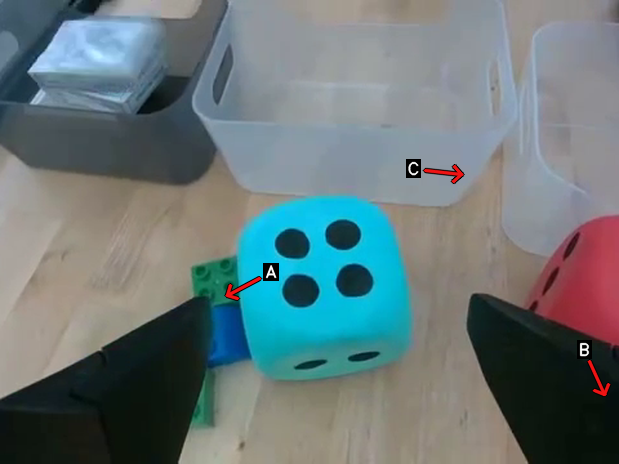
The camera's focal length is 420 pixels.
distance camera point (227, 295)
About 261 millimetres.

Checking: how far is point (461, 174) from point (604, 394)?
Straight line: 221 millimetres.

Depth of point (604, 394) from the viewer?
About 65 millimetres from the camera.

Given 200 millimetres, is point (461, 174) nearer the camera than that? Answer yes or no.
No

